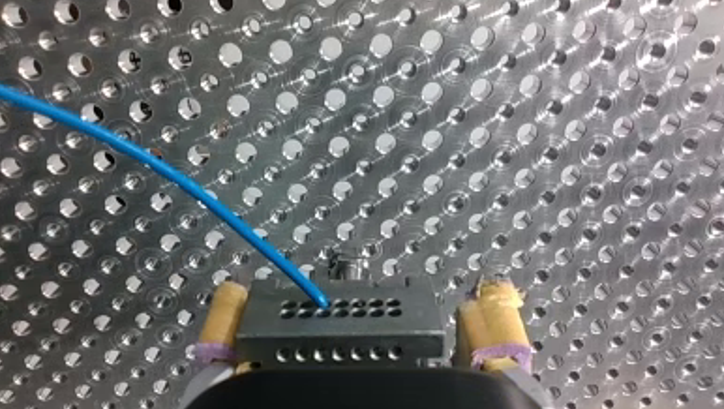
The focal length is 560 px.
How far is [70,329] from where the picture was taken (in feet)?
0.889

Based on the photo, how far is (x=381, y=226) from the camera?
0.837 ft

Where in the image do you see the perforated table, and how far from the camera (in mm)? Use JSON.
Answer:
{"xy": [567, 121], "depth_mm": 239}

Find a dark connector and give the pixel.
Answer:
(340, 321)

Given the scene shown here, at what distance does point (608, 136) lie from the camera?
24.2 centimetres

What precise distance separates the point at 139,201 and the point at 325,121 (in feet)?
0.293

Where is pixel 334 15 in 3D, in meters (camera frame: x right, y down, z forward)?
(-0.011, -0.073, 0.221)

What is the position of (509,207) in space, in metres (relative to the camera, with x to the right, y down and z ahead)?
(0.066, 0.001, 0.253)

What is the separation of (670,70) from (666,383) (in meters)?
0.163

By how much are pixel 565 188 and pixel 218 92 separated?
0.505 feet

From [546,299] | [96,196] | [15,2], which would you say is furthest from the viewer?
[546,299]

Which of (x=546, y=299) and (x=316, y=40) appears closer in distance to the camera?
(x=316, y=40)

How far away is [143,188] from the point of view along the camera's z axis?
24.5cm

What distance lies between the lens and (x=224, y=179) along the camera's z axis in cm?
24.4

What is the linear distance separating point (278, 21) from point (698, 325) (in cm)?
24.4

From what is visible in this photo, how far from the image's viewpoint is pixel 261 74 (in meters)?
0.229

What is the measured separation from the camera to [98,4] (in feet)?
0.715

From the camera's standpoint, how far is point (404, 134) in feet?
0.785

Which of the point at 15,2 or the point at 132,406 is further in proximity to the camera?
the point at 132,406
